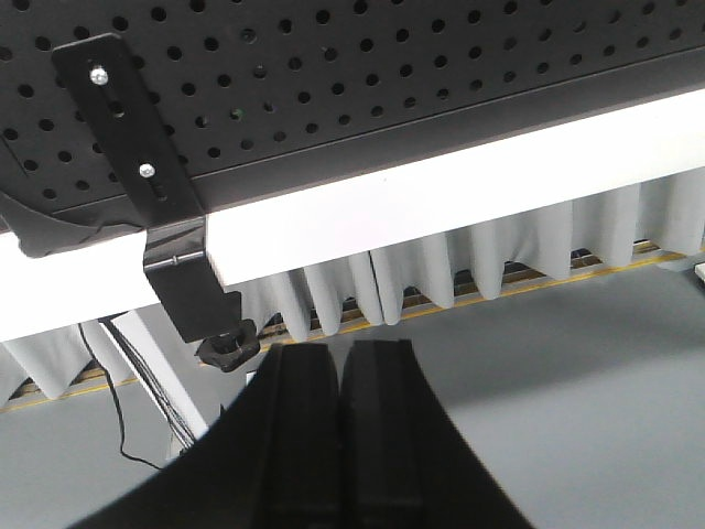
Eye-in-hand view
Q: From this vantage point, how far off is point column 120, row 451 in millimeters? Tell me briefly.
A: Roughly 1205 millimeters from the viewpoint.
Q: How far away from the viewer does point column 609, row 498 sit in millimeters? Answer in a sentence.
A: The camera is 942 millimeters from point column 609, row 498.
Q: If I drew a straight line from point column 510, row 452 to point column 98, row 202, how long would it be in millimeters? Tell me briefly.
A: Straight line: 984 millimeters.
